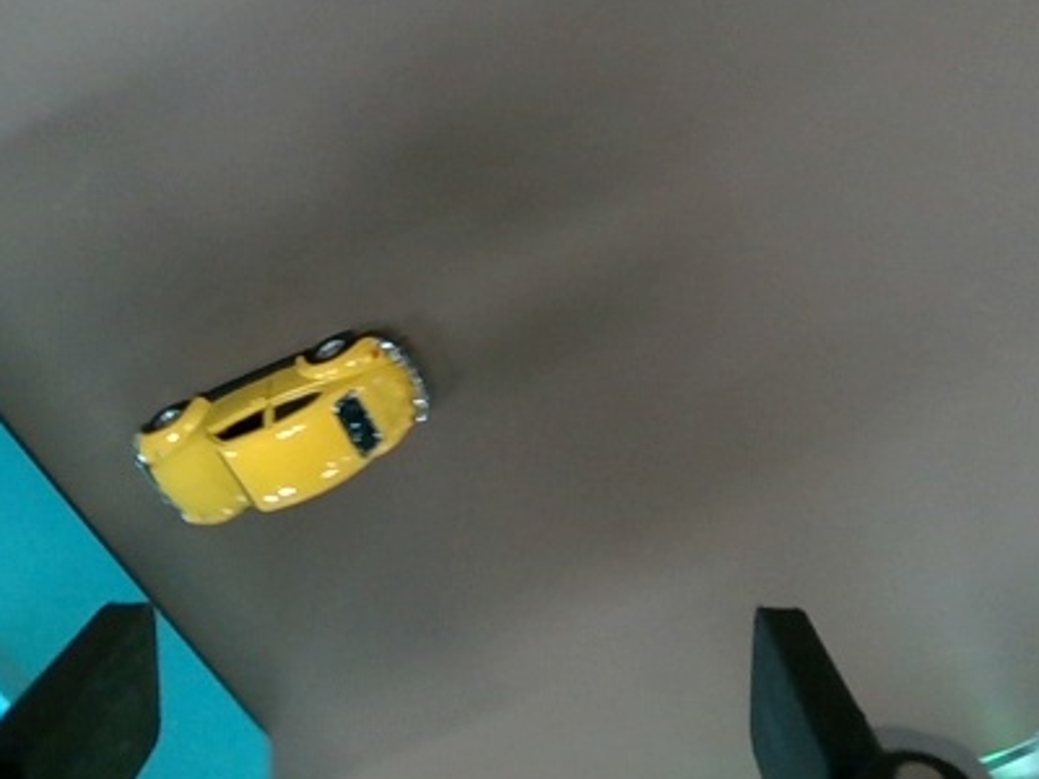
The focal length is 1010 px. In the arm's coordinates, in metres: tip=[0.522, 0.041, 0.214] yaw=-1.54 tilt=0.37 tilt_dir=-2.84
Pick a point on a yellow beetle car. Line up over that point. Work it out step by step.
Yellow beetle car: at (268, 440)
Where the gripper would land: (424, 159)
Offset right in the image ~ -0.063 m
Offset up in the image ~ -0.090 m
Image right, in the arm's axes = (cos(yaw), sin(yaw)) = (cos(-1.54), sin(-1.54)) = (0.031, -1.000)
Image up, in the arm's axes = (-sin(yaw), cos(yaw)) = (1.000, 0.031)
Move = offset right * image right + offset up * image up = -0.063 * (0.031, -1.000) + (-0.090) * (1.000, 0.031) = (-0.092, 0.060) m
Target = tip + move = (0.522, 0.041) + (-0.092, 0.060) = (0.430, 0.101) m
Length of the move = sqrt((-0.092)**2 + 0.060**2) = 0.110 m
Lined up to begin with (within 0.02 m)? 0.110 >= 0.02, so no
